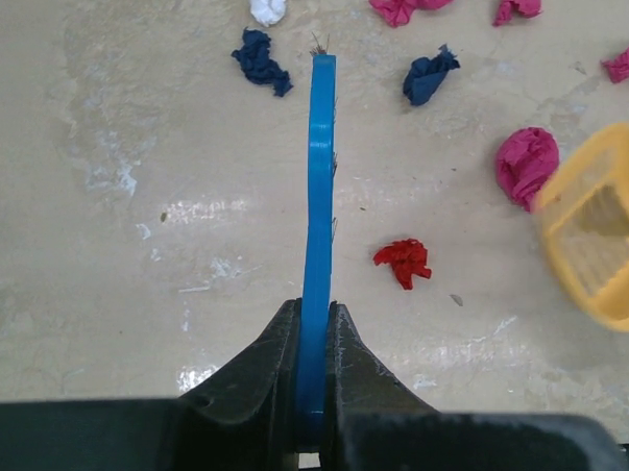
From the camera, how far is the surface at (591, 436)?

0.031 m

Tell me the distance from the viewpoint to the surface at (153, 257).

0.387 m

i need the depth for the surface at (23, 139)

0.386 m

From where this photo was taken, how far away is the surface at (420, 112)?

0.388 m

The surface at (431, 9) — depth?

0.388 m

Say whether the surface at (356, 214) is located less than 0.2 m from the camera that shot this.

nope

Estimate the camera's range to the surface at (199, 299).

0.388 m

